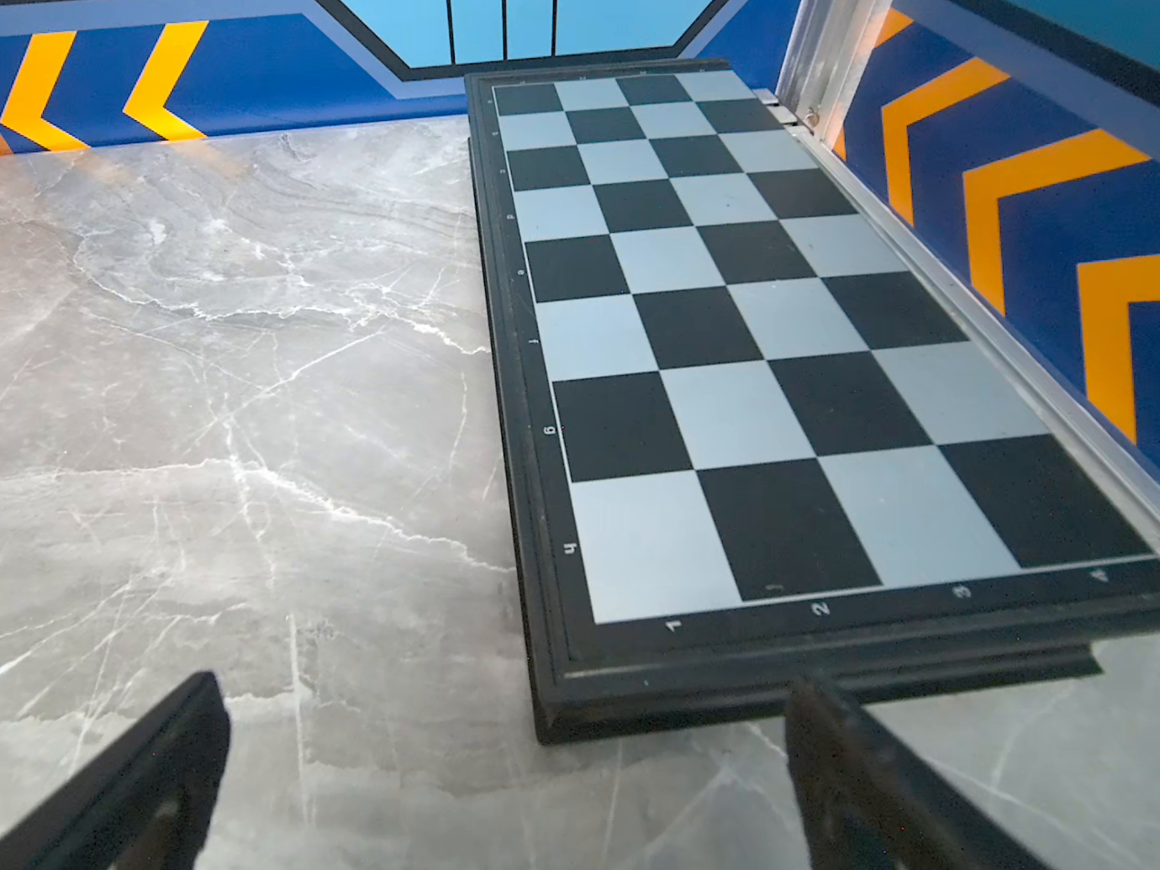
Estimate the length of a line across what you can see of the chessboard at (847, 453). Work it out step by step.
True size: about 21.0 cm
Edge pixels: (811, 157), (878, 696)
Size in pixels = sqrt((878 - 811)^2 + (696 - 157)^2) = 543 px
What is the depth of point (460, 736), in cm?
15.3
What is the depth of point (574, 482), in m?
0.16
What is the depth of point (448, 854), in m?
0.14
